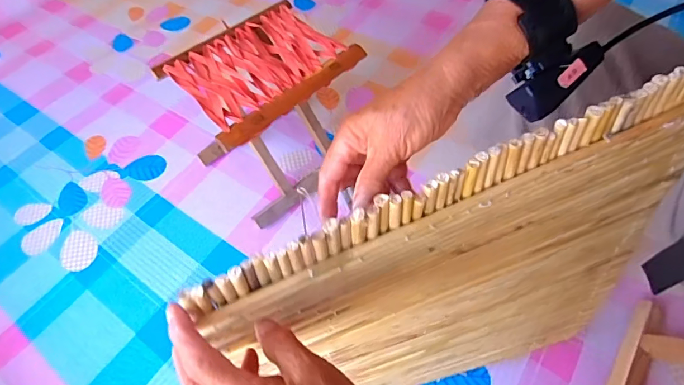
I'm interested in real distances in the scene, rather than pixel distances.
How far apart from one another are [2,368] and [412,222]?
2.423 ft

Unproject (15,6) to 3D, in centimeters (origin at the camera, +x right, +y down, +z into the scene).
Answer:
(-97.5, -55.4, 121.0)

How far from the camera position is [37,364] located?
682mm

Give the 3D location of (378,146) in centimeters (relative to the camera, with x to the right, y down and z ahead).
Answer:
(2.6, -3.4, 31.1)

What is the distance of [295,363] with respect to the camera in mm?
252

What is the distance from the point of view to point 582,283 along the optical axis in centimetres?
52.6

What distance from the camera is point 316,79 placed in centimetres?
66.5

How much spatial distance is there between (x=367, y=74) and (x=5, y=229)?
81.8cm

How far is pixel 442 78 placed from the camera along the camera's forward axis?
0.295 metres

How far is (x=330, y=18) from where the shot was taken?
3.730ft

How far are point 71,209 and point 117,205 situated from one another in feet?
0.294

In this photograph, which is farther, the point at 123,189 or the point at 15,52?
the point at 15,52

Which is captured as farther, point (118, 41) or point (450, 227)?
point (118, 41)

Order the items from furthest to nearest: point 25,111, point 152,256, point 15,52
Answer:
point 15,52
point 25,111
point 152,256

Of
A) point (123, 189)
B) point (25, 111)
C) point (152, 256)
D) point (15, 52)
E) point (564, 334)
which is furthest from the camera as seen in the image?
point (15, 52)

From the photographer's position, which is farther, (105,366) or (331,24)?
(331,24)

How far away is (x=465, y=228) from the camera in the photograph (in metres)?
0.334

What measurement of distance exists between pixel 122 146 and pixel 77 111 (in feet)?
0.574

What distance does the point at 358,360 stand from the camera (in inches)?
18.86

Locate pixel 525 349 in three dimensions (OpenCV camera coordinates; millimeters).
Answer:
(258, 220, 633)

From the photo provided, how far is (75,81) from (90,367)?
715mm

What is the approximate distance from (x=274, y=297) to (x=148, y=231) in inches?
24.01

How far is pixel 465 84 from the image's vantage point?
11.72 inches
